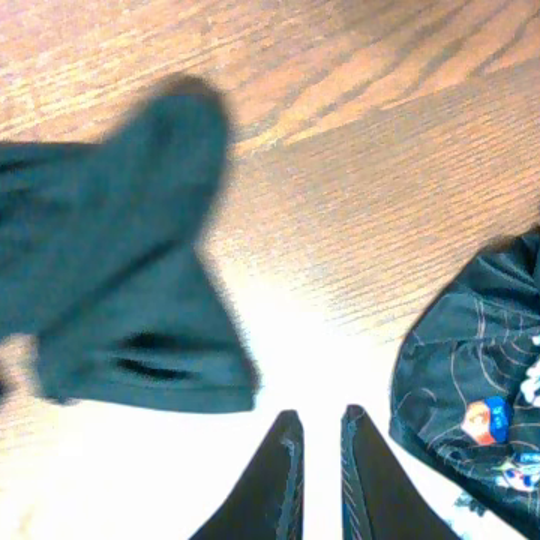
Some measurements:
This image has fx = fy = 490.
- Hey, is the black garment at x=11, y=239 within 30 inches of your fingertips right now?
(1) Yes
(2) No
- 1
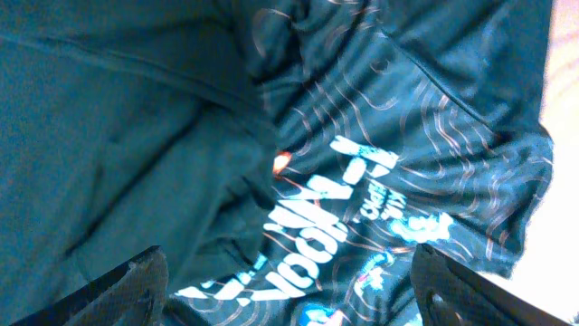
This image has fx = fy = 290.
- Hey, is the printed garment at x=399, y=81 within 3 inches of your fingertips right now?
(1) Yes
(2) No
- 2
